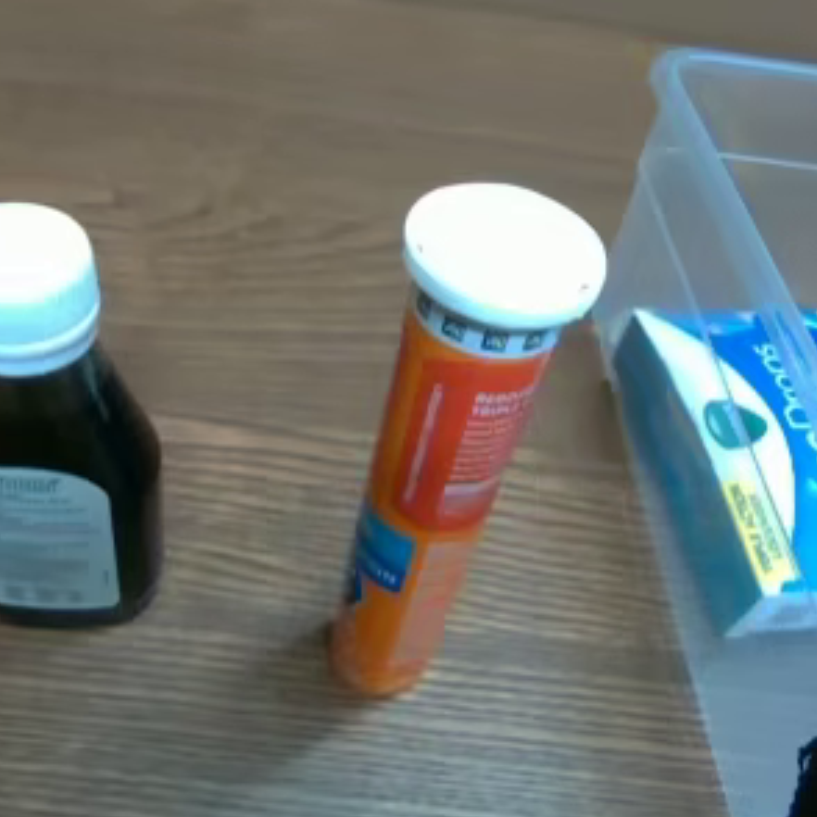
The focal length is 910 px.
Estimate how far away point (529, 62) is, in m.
0.507
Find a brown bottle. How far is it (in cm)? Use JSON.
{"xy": [43, 443], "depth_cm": 18.6}
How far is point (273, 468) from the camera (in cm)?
28.5
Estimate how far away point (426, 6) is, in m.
0.540
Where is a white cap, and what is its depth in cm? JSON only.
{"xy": [12, 262], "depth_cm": 16.5}
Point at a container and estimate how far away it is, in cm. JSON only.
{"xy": [507, 254], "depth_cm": 14.4}
